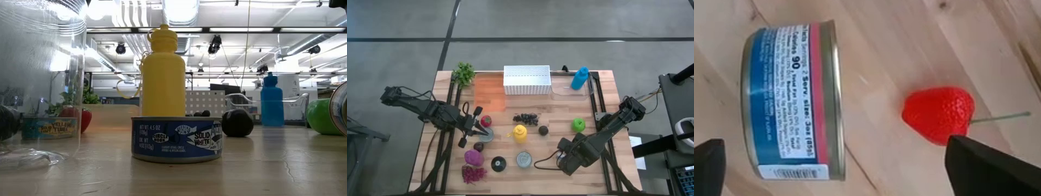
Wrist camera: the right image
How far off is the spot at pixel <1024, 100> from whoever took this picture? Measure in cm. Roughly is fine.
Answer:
About 26 cm
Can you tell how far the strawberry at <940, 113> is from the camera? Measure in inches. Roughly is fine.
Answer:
About 9 in
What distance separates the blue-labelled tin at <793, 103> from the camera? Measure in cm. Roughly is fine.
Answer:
About 15 cm
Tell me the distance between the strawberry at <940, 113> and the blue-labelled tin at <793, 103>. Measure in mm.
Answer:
About 101 mm
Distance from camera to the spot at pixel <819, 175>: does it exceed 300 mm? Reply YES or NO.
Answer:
NO
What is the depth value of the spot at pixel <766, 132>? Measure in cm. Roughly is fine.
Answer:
About 16 cm
